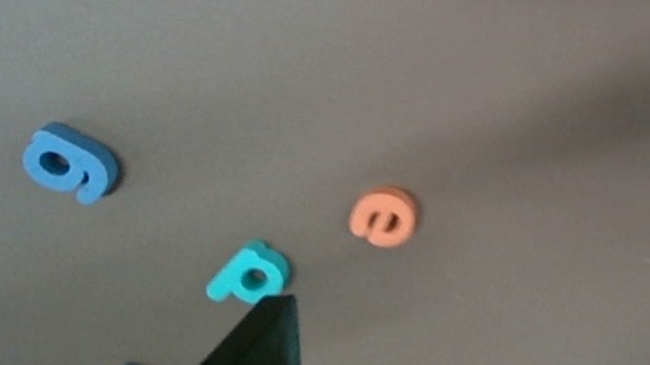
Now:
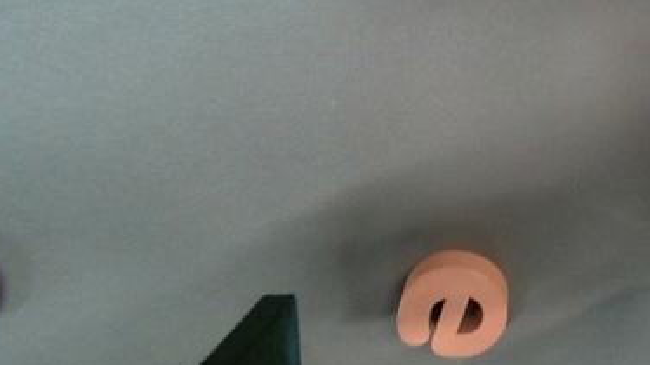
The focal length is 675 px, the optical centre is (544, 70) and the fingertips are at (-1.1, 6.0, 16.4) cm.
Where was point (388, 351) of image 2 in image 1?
[342, 239]
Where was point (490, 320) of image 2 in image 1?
[404, 227]
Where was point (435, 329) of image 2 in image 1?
[371, 228]
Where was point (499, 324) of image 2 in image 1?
[409, 229]
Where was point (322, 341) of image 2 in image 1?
[305, 232]
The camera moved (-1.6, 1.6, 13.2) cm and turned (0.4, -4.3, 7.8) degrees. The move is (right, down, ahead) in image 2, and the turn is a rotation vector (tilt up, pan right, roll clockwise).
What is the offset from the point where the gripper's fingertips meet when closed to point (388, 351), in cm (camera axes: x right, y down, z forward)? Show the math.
Match in image 1: (342, 239)
Lens distortion: small
Corrected for the turn = (342, 239) rotated by (-0.4, 4.3, -7.8) degrees = (420, 263)
Disparity in y = 263 - 351 = -88 px
Pixels from centre = 263 - 70 = 193 px
Depth = (focal length × move down - pixels from centre × move ahead) / disparity = (675 × 1.6 - 193 × 13.2) / (-88) = (1080 - 2547.6) / (-88) = -1467.6 / (-88) = 16.7 cm
Right of the camera = (x - centre x) × depth / focal length = (388 - 544) × 16.7 / 675 = -3.9 cm
Down from the camera = (y - centre y) × depth / focal length = (351 - 70) × 16.7 / 675 = 7.0 cm
From the fingertips = (right, down, depth) - fingertips = (-3.9, 7.0, 16.7) - (-1.1, 6.0, 16.4) = (-2.8, 1.0, 0.3) cm
Is that point where the fingertips would close? maybe
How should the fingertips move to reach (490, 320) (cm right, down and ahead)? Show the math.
Match in image 1: (404, 227)
Lens distortion: small
Corrected for the turn = (404, 227) rotated by (-0.4, 4.3, -7.8) degrees = (478, 244)
Disparity in y = 244 - 320 = -76 px
Pixels from centre = 244 - 70 = 174 px
Depth = (focal length × move down - pixels from centre × move ahead) / disparity = (675 × 1.6 - 174 × 13.2) / (-76) = (1080 - 2296.8) / (-76) = -1216.8 / (-76) = 16.0 cm
Right of the camera = (x - centre x) × depth / focal length = (490 - 544) × 16.0 / 675 = -1.3 cm
Down from the camera = (y - centre y) × depth / focal length = (320 - 70) × 16.0 / 675 = 5.9 cm
From the fingertips = (right, down, depth) - fingertips = (-1.3, 5.9, 16.0) - (-1.1, 6.0, 16.4) = (-0.2, -0.1, -0.4) cm
Is that point where the fingertips would close? yes
